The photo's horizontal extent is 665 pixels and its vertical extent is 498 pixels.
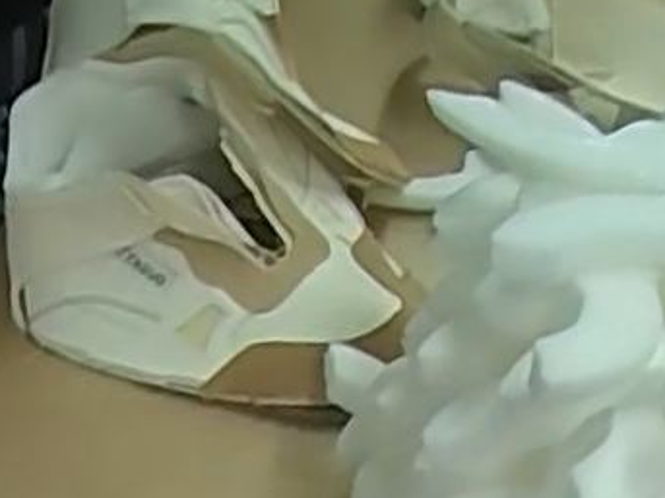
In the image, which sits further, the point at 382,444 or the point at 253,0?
the point at 253,0

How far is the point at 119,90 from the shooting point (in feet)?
2.271

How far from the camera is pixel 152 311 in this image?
63.1cm

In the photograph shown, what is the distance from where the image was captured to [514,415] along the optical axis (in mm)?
411

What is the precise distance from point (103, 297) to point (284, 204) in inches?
4.00

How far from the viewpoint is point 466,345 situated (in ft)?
1.533

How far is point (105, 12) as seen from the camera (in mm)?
660

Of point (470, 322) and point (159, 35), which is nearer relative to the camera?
point (470, 322)

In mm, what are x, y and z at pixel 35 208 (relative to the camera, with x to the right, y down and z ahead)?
(-141, -19, 630)

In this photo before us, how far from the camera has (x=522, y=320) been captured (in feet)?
1.456

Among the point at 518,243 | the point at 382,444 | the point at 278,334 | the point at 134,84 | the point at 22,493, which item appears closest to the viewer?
the point at 518,243

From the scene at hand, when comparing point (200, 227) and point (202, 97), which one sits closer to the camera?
point (200, 227)

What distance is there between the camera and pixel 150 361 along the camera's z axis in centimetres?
63.0

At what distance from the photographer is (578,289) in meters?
0.424

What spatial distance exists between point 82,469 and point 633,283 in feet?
0.913

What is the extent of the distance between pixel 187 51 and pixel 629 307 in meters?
0.323

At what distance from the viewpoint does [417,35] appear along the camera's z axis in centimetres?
91.5

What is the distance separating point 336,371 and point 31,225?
169 mm

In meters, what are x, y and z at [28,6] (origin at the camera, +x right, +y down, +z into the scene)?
(-0.205, -0.164, 0.903)

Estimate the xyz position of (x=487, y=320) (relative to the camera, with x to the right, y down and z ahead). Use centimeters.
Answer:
(5.5, 2.6, 45.3)

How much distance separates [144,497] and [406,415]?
0.143 meters

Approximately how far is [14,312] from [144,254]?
73 millimetres

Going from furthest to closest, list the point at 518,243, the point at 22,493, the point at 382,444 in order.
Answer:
1. the point at 22,493
2. the point at 382,444
3. the point at 518,243
